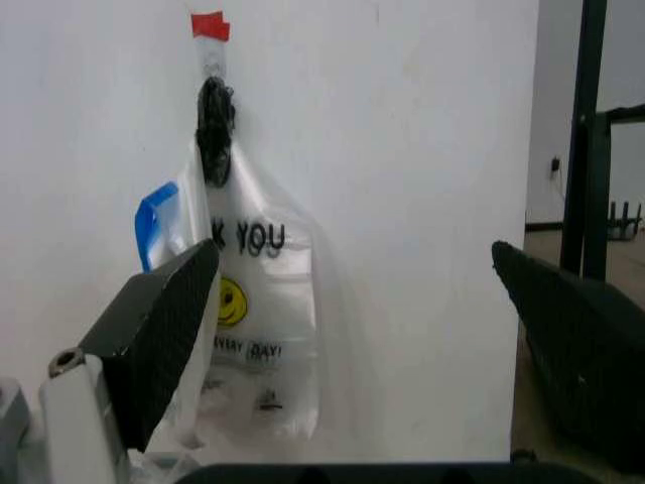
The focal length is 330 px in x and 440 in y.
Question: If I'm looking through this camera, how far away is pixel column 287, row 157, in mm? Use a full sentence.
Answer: The distance between the lens and pixel column 287, row 157 is 532 millimeters.

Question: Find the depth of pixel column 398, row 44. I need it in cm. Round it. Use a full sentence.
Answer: Pixel column 398, row 44 is at a depth of 51 centimeters.

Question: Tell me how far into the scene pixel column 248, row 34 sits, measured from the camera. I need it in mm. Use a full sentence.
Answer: The distance between the lens and pixel column 248, row 34 is 507 millimeters.

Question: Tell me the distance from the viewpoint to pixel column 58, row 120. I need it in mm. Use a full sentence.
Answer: The distance from the camera to pixel column 58, row 120 is 529 millimeters.

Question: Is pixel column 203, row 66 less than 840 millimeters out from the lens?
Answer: Yep

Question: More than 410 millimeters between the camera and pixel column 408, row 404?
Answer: Yep

